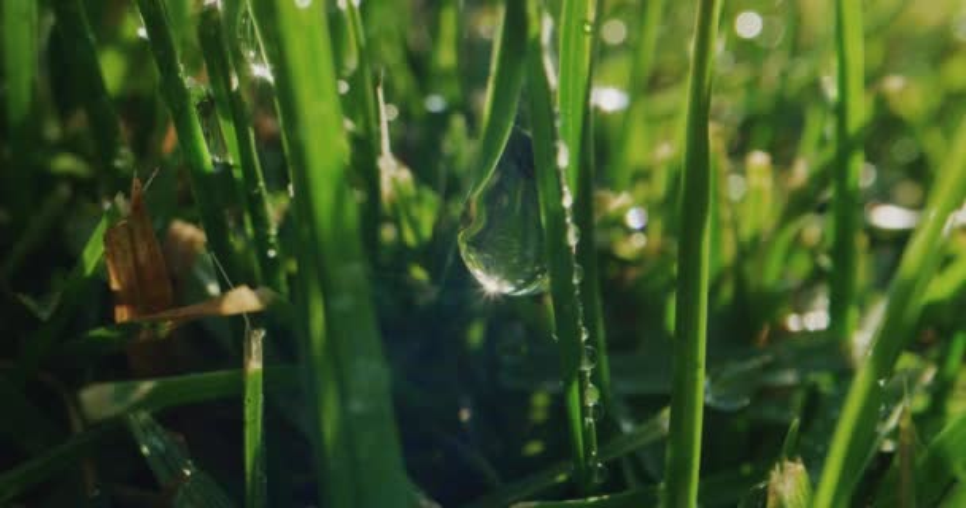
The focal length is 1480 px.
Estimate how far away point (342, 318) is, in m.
0.058
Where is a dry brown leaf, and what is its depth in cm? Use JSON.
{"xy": [137, 264], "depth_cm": 7.5}
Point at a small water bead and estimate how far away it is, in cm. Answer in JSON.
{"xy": [506, 226], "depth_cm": 7.2}
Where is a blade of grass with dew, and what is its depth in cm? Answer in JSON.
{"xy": [175, 391], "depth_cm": 7.1}
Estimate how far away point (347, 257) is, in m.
0.057
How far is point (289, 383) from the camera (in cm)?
7.7
